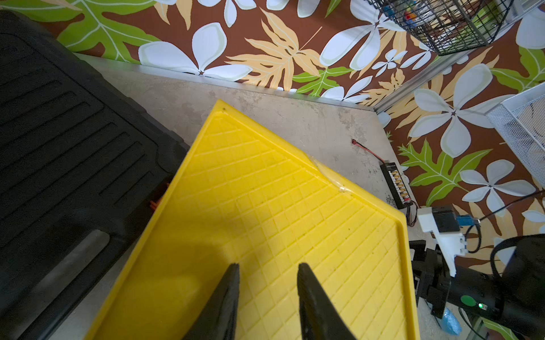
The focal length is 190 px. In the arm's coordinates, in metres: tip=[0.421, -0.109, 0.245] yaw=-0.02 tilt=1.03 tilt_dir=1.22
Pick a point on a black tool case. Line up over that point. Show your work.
Black tool case: at (91, 158)
Spot straight below the gripper: (255, 274)
Offset right in the image ≈ -0.136 m
Offset up in the image ≈ 0.101 m
Image right, in the arm's axes = (cos(yaw), sin(yaw)) = (cos(-0.02), sin(-0.02)) = (1.000, -0.020)
Image up, in the arm's axes = (-sin(yaw), cos(yaw)) = (0.020, 1.000)
Move = offset right × image right + offset up × image up = -0.136 × (1.000, -0.020) + 0.101 × (0.020, 1.000) = (-0.134, 0.104) m
New position = tip + move = (0.421, -0.109) + (-0.134, 0.104) = (0.287, -0.005) m
Length of the move = √((-0.134)² + 0.104²) = 0.170 m
Lined up already (within 0.02 m)? 0.170 ≥ 0.02, so no
